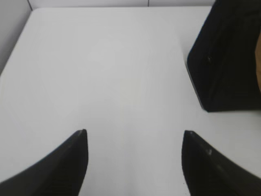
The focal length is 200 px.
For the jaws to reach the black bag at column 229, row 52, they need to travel 153 millimetres to the right, 14 millimetres up and 221 millimetres forward.
